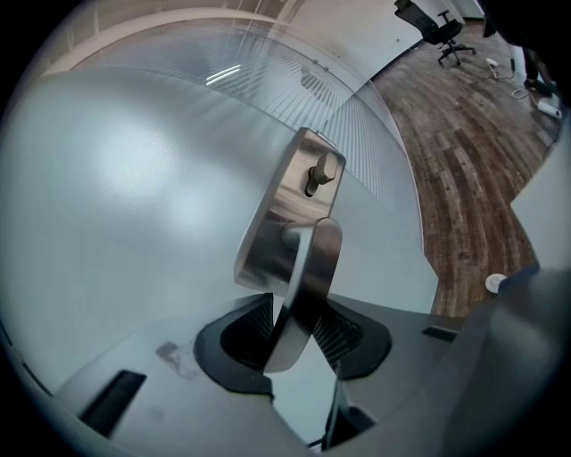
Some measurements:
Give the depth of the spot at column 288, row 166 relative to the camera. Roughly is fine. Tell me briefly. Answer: The spot at column 288, row 166 appears at a camera distance of 11 centimetres.
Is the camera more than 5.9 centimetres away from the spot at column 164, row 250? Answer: Yes.
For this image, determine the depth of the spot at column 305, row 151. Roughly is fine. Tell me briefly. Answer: The spot at column 305, row 151 is at a depth of 12 centimetres.
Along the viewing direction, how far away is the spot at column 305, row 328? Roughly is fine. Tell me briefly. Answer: From the lens, the spot at column 305, row 328 is about 8 centimetres away.
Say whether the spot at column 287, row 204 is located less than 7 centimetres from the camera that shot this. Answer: No.
